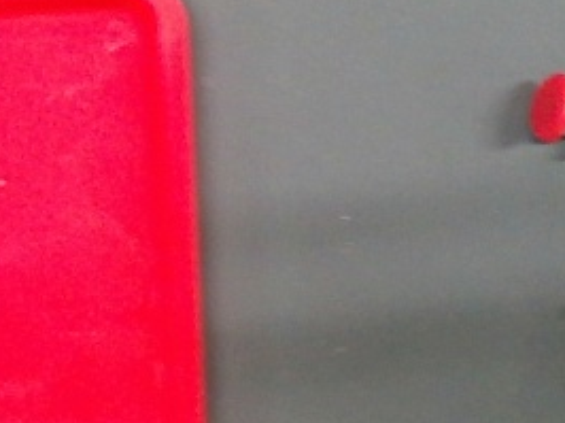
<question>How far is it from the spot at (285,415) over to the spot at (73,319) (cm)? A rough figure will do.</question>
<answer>They're about 15 centimeters apart.</answer>
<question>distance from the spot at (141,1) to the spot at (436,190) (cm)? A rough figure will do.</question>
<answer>Around 21 centimeters, point to point.</answer>
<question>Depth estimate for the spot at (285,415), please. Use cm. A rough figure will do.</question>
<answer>Depth: 54 centimeters.</answer>
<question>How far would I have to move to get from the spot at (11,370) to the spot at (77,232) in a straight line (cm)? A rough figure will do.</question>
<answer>About 10 centimeters, straight-line.</answer>
